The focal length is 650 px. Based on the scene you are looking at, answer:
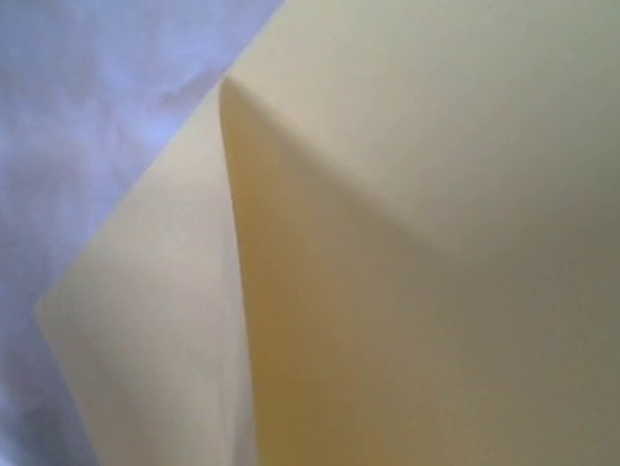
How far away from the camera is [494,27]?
77 mm

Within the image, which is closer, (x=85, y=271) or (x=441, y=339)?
(x=441, y=339)

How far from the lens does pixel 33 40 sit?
0.135 m

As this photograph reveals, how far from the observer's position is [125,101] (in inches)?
4.70

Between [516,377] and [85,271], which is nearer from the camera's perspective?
[516,377]

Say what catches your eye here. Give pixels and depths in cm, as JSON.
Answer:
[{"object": "sheet", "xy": [491, 208], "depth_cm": 8.0}]

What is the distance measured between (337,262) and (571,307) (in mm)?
32

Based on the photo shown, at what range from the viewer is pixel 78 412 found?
5.94 inches

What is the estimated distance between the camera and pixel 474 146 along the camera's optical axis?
80mm

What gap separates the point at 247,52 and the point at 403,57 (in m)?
0.026

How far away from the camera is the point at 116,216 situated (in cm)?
12.7

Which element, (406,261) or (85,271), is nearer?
(406,261)

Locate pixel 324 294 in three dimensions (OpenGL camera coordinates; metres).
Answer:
(0.002, -0.009, -0.098)

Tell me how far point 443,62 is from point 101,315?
9.1 cm

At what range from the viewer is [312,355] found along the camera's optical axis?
0.101 metres

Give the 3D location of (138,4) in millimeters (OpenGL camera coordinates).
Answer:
(-30, 39, -113)

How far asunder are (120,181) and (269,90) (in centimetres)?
4.2

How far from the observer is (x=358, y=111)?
0.089m
